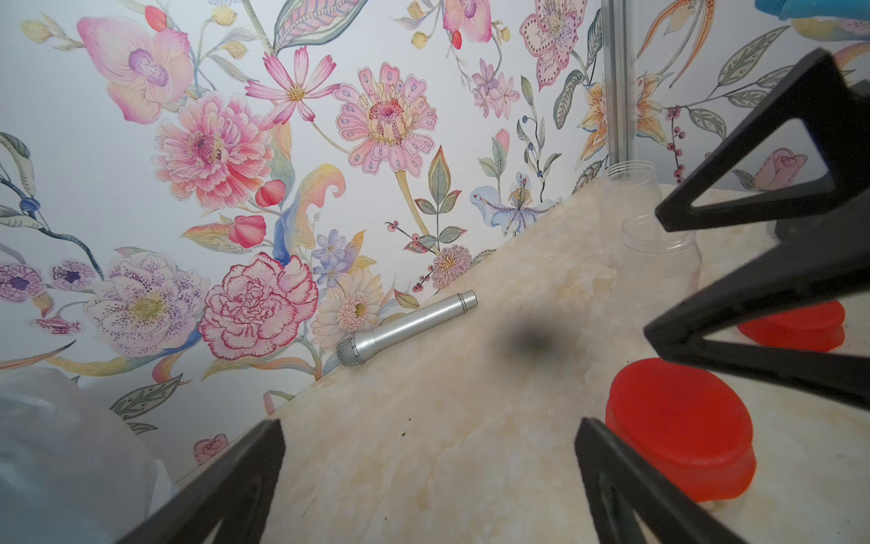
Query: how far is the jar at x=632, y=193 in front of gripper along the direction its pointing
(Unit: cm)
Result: About 31.5 centimetres
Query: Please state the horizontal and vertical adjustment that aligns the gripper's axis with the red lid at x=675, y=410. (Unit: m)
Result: 0.137 metres right; 0.057 metres down
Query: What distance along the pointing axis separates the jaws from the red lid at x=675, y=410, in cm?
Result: About 5.5 centimetres
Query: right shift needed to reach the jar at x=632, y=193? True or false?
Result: True
